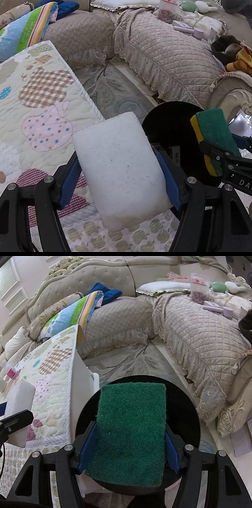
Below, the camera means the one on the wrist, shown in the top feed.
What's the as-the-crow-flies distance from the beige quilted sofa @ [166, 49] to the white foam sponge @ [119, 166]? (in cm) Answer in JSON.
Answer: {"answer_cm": 72.2}
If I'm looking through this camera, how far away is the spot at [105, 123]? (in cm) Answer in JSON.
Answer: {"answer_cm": 10.7}
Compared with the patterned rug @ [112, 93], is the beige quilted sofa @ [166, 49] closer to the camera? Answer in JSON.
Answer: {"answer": true}
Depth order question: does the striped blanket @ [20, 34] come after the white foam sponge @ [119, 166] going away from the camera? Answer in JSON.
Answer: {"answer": true}
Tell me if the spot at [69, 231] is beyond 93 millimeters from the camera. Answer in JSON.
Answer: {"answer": true}
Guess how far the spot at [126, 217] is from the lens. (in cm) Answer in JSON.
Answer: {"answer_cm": 8.3}
